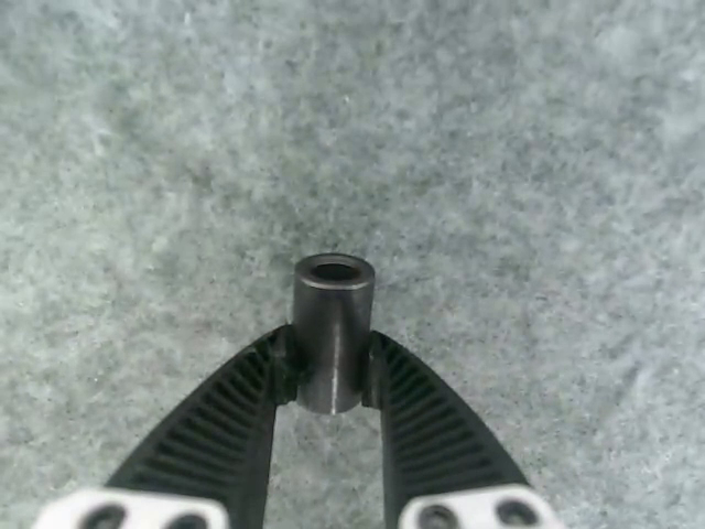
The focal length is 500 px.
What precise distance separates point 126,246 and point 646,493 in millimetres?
169

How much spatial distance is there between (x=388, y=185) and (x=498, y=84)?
0.04 metres

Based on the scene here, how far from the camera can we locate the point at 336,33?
122mm

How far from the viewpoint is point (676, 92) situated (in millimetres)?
123

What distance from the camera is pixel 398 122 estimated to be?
0.416ft

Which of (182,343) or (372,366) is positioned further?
(182,343)

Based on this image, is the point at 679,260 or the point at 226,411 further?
the point at 679,260

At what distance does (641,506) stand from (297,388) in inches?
4.47

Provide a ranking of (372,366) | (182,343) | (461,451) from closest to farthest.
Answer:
(461,451)
(372,366)
(182,343)

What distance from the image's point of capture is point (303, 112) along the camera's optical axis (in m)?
0.13

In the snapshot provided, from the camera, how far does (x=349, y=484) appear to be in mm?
151

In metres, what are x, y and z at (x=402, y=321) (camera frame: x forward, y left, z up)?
(0.140, -0.011, -0.016)

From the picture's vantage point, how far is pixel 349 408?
4.92 inches

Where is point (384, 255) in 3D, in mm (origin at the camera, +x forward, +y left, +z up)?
(135, -6, 3)

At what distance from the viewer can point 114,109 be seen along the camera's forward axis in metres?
0.13

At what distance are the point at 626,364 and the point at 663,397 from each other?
0.02 metres

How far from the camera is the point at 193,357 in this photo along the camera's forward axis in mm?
144

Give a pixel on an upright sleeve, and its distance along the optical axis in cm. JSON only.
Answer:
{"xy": [333, 314], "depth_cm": 11.1}
